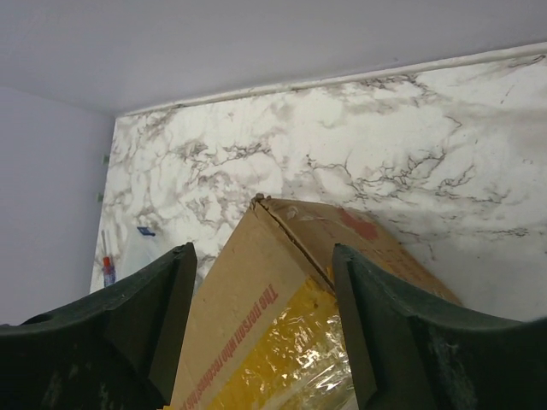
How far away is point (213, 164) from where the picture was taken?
1.671 ft

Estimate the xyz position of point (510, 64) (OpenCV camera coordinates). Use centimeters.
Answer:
(17.6, -10.8, 24.9)

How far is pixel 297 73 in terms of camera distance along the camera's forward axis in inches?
15.27

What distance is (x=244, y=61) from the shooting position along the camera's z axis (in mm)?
383

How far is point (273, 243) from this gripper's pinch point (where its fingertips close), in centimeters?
5.5

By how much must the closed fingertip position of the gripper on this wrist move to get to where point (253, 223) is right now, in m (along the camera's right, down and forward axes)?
(-0.009, -0.009, 0.069)

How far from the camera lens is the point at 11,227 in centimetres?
76.4

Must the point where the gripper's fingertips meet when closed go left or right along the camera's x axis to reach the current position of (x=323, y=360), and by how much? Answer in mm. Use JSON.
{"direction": "right", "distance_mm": 30}

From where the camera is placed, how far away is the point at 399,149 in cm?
30.4

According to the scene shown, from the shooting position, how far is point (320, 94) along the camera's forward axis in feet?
1.234

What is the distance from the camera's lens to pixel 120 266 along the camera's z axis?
715 mm

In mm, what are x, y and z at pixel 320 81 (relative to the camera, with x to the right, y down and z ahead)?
(50, -142, 378)

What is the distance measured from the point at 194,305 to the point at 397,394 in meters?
0.208

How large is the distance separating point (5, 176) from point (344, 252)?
0.890 meters

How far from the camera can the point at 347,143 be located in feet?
1.128

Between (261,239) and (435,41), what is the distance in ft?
0.707

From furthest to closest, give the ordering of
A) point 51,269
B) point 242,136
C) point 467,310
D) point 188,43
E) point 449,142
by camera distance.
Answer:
point 51,269 → point 242,136 → point 188,43 → point 449,142 → point 467,310

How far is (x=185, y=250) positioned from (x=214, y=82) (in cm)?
39.6

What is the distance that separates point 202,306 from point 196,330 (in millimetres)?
20

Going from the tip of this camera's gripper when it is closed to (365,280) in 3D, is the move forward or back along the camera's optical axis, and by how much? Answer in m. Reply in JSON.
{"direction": "back", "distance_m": 0.052}

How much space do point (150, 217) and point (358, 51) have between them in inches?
19.06

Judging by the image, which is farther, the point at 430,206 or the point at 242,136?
the point at 242,136

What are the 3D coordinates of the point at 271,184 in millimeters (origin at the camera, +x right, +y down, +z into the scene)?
(-6, -28, 416)

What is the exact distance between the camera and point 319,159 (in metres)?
0.368

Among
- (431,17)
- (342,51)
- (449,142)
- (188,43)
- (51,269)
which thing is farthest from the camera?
(51,269)

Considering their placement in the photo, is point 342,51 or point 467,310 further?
point 342,51
